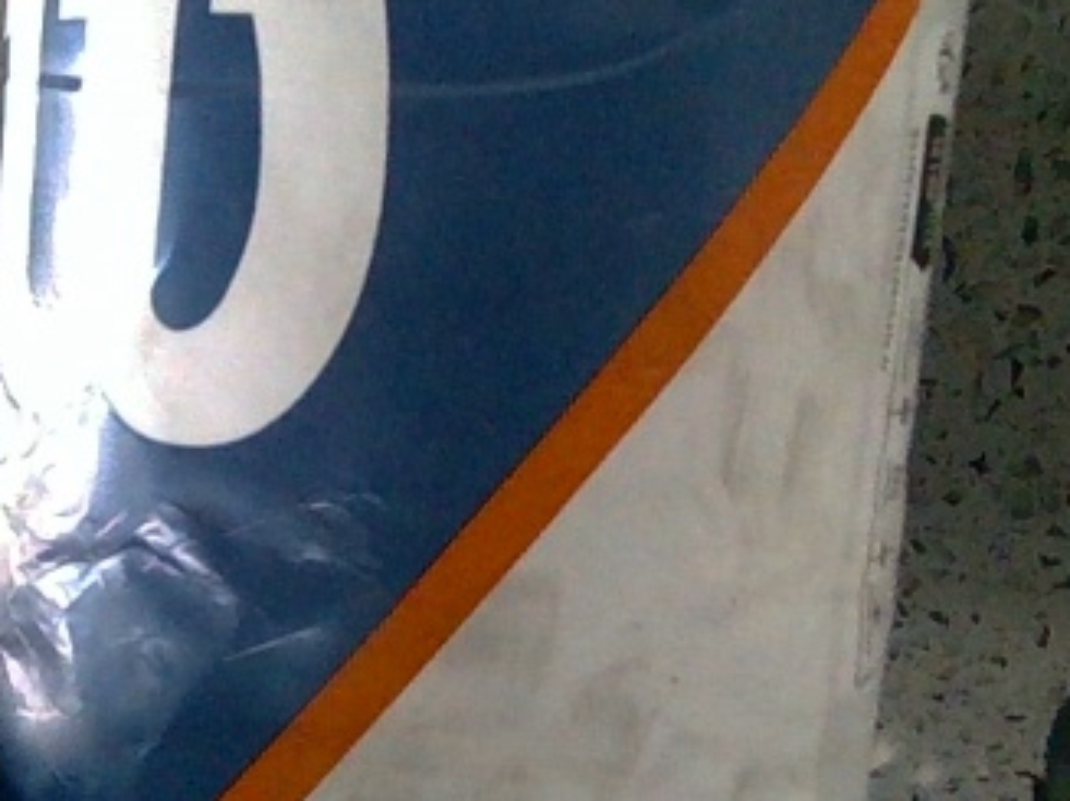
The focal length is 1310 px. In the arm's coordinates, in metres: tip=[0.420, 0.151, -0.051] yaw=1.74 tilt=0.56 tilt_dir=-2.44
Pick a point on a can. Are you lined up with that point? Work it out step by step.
Can: at (469, 380)
Where the gripper would land: (473, 719)
Error right in the image ≈ 0.006 m
Error up in the image ≈ 0.026 m
Image right, in the arm's axes = (cos(yaw), sin(yaw)) = (cos(1.74), sin(1.74)) = (-0.168, 0.986)
Image up, in the arm's axes = (-sin(yaw), cos(yaw)) = (-0.986, -0.168)
Move = error right × image right + error up × image up = 0.006 × (-0.168, 0.986) + 0.026 × (-0.986, -0.168) = (-0.027, 0.002) m
Goal = tip + move = (0.420, 0.151) + (-0.027, 0.002) = (0.393, 0.153) m
Length of the move = √((-0.027)² + 0.002²) = 0.027 m
Lined up (within 0.02 m)? 0.027 ≥ 0.02, so no
